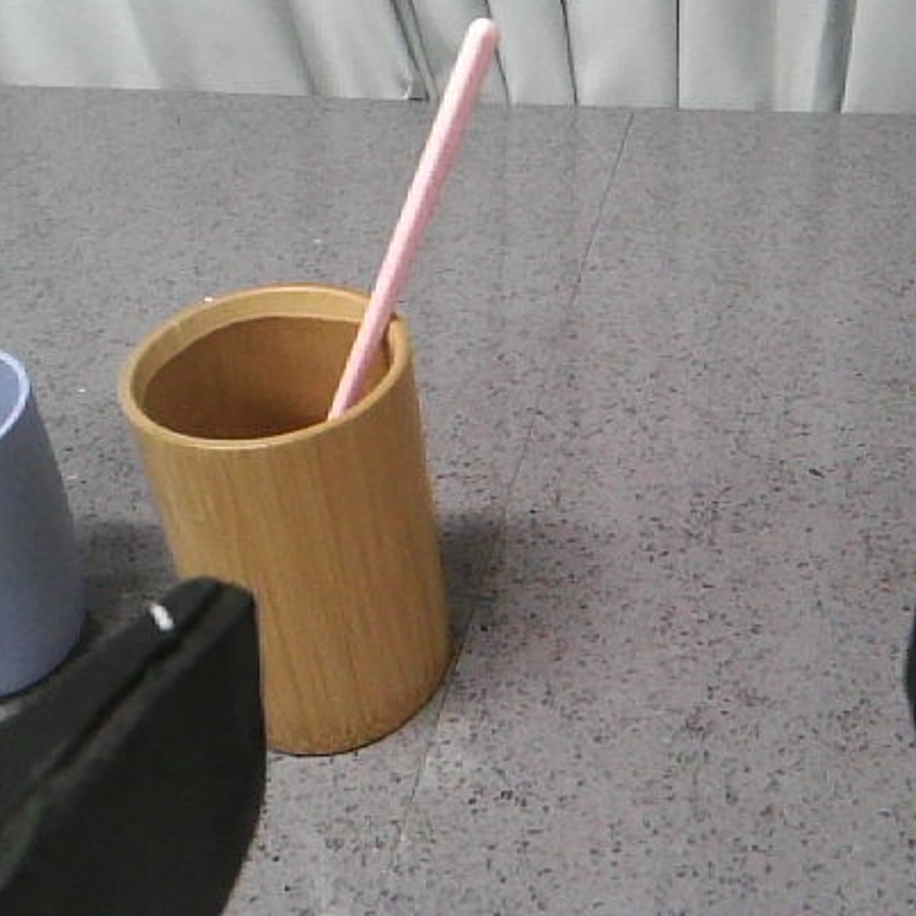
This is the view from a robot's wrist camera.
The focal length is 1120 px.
To move the bamboo holder located at (297,506) away from the middle of the image, do I slide it right or left? left
Does the right half of the photo contain less or more of the bamboo holder located at (297,506) than the left half? less
